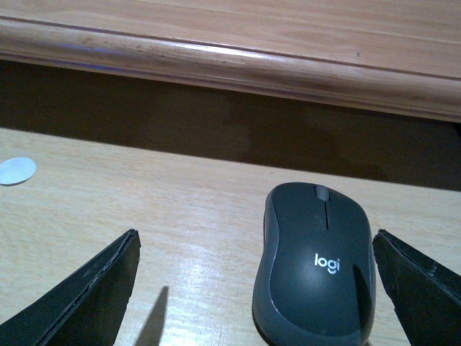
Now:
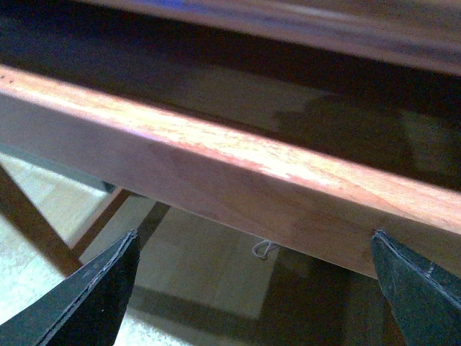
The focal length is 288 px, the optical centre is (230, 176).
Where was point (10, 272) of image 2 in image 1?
out of view
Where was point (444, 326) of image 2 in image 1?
on the gripper
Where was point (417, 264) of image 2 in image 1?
on the gripper
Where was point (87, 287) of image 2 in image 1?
on the gripper
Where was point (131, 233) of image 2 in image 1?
on the gripper
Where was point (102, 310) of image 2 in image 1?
on the gripper
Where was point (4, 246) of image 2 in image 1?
out of view
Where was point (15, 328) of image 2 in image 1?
on the gripper
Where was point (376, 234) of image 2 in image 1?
on the gripper
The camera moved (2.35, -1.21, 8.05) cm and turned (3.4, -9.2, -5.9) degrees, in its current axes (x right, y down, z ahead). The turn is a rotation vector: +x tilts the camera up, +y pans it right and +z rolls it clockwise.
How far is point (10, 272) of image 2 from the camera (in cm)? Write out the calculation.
Same point in image 1: out of view, so can't triangulate
Depth by eye ≈ 75.3 cm
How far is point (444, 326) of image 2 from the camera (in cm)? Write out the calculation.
Same point in image 1: it moves with the camera, so can't triangulate
Depth by eye ≈ 7.1 cm
